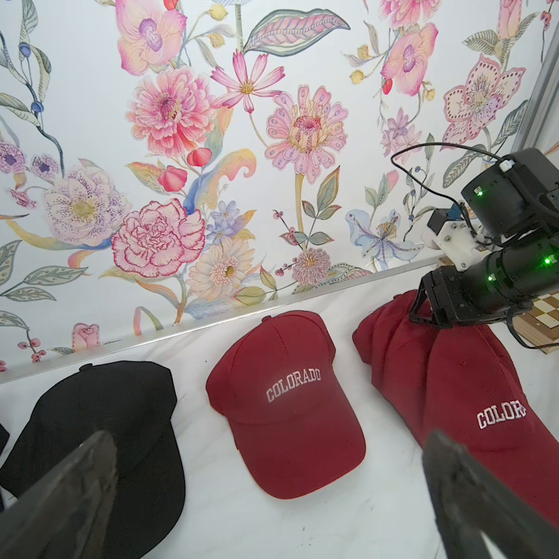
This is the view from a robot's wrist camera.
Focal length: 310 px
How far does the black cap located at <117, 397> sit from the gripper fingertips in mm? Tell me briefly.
348 mm from the fingertips.
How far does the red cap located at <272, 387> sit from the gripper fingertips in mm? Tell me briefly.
308 mm from the fingertips.
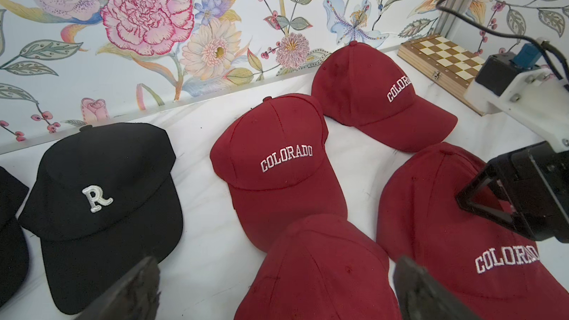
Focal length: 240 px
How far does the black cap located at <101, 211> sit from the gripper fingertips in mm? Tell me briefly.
303 mm from the fingertips.
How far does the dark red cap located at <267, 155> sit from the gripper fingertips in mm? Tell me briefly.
231 mm from the fingertips.
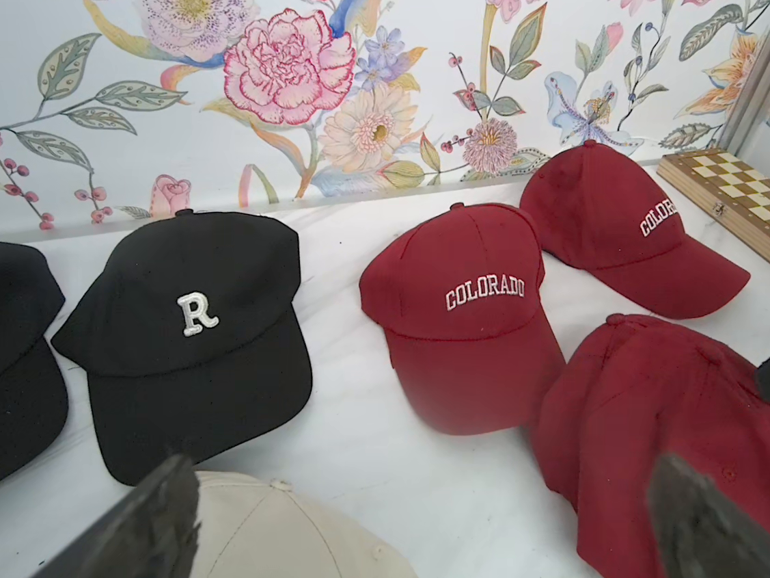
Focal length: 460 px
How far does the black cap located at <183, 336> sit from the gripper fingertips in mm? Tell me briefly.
343 mm from the fingertips.
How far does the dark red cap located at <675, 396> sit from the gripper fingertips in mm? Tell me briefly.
259 mm from the fingertips.
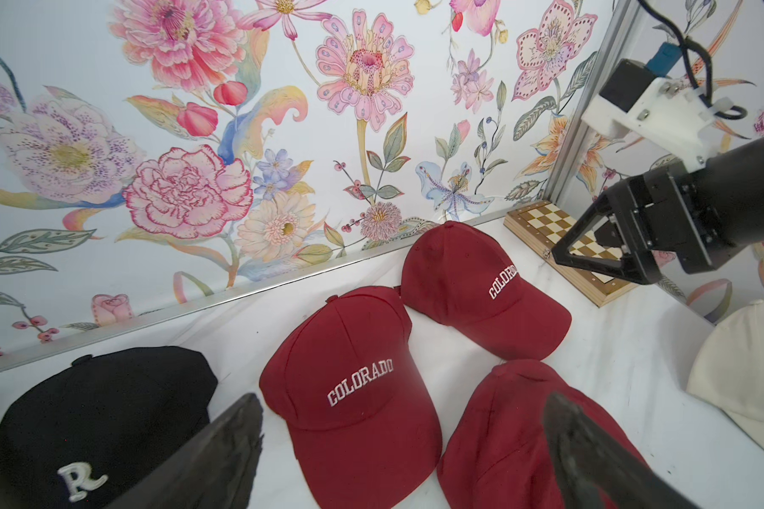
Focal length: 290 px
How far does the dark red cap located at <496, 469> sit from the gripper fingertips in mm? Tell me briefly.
212 mm from the fingertips.
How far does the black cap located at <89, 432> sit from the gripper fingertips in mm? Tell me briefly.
342 mm from the fingertips.
